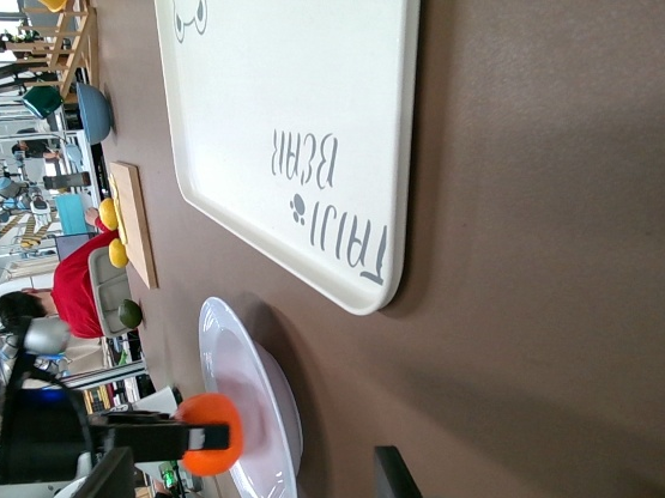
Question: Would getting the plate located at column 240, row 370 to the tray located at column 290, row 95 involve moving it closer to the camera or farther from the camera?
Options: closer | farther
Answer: closer

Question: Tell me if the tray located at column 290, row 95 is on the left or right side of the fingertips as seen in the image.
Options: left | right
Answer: right

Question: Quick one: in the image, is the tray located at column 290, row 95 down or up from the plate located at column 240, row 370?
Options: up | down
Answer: up

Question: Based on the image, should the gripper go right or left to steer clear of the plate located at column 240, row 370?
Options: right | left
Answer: right

